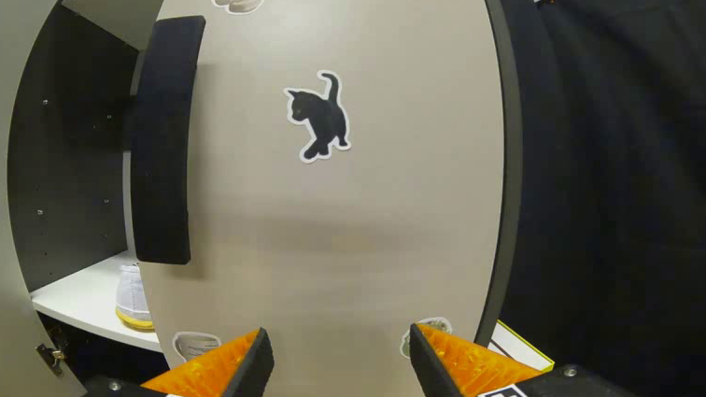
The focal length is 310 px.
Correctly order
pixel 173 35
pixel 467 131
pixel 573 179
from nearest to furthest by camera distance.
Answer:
1. pixel 173 35
2. pixel 467 131
3. pixel 573 179

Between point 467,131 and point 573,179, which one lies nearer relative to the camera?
point 467,131

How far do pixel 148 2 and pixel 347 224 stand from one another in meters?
0.427

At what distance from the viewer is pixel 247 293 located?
0.660 ft

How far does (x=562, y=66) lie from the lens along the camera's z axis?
2.518 ft

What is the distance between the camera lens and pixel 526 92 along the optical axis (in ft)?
2.699

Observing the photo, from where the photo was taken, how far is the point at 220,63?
0.584 ft

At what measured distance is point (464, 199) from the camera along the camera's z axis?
231mm

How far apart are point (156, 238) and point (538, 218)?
98.6cm

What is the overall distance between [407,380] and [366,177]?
22.9cm

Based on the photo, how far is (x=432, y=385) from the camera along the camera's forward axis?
0.101 metres

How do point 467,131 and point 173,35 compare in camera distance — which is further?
point 467,131

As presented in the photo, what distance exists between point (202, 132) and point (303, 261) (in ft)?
0.411

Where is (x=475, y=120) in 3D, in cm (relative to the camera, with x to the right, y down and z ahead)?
(10.3, -7.2, 22.7)

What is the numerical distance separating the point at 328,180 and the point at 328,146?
27 mm

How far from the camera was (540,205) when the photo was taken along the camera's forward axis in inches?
32.51

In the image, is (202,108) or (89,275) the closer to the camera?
(202,108)

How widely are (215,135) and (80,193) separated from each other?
34.1 centimetres

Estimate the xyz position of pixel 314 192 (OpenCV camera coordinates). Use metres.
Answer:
(-0.027, -0.004, 0.204)

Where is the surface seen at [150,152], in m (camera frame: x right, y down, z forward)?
(-0.113, -0.029, 0.138)

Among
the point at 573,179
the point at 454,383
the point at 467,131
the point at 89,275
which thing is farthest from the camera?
the point at 573,179

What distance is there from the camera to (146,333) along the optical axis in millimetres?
233

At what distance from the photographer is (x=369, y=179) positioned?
212mm
